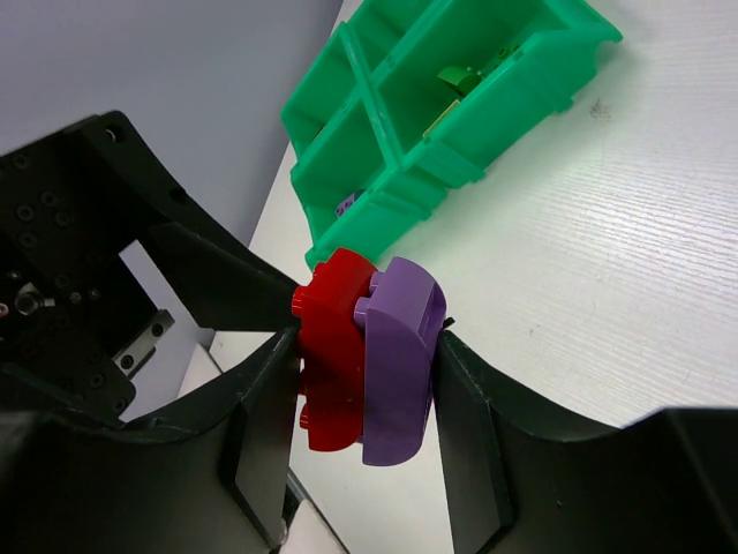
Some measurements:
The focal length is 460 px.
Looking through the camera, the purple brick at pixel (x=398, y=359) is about 12.8 centimetres away.
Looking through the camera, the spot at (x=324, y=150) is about 48.1 centimetres away.
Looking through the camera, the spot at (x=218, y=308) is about 20.1 centimetres away.
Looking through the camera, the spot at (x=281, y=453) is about 11.6 centimetres away.
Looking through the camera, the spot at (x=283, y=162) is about 72.0 centimetres away.
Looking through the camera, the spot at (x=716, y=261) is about 26.8 centimetres away.
